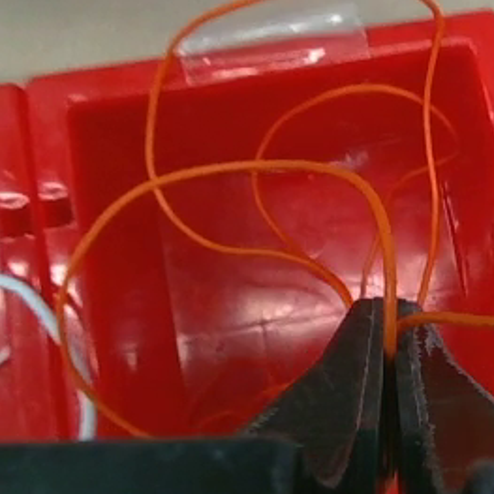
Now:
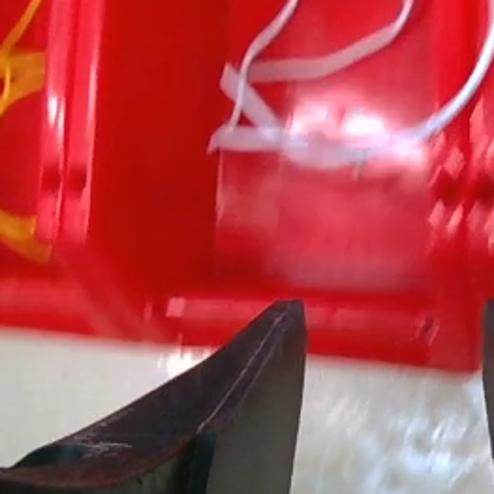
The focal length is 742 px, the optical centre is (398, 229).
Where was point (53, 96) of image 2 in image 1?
out of view
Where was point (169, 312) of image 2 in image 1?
out of view
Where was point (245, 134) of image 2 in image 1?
out of view
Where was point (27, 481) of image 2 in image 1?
on the gripper
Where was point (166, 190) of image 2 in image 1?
out of view
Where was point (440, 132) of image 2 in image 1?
out of view
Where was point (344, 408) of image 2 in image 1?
out of view
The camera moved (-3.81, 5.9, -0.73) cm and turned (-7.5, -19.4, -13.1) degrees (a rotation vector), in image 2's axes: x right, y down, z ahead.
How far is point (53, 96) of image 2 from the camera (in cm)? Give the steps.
Match in image 1: out of view, so can't triangulate
Depth ~ 22.2 cm
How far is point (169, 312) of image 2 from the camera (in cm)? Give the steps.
Match in image 1: out of view, so can't triangulate
Depth ~ 24.9 cm
